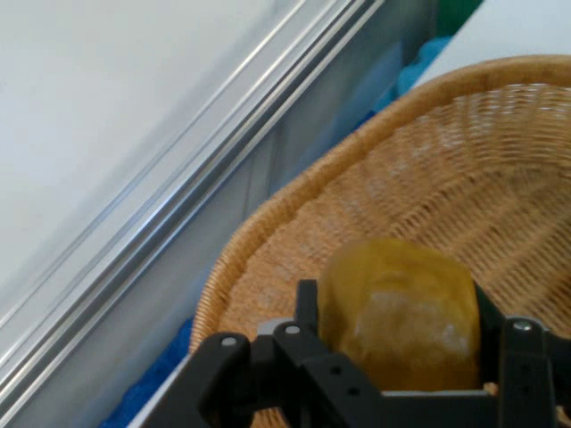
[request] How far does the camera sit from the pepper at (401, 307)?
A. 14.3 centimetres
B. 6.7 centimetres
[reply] A.
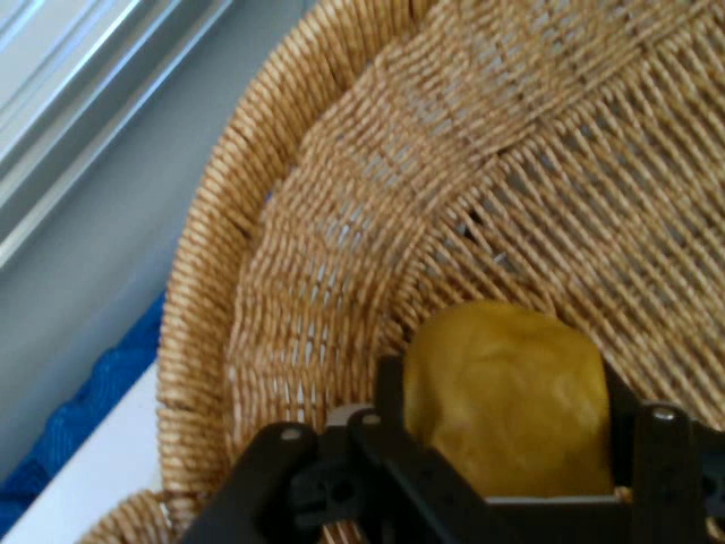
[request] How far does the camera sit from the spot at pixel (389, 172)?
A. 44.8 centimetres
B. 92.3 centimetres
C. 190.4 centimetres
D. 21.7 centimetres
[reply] D.
